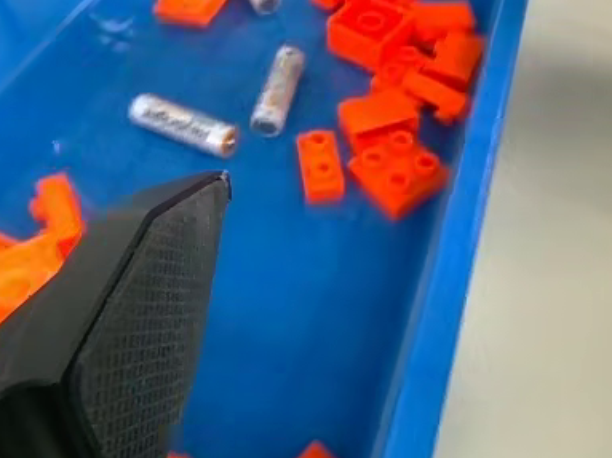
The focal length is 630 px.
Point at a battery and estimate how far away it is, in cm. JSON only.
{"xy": [216, 136], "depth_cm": 24.2}
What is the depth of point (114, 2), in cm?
30.5
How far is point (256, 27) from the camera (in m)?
0.30
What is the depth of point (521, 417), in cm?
19.4
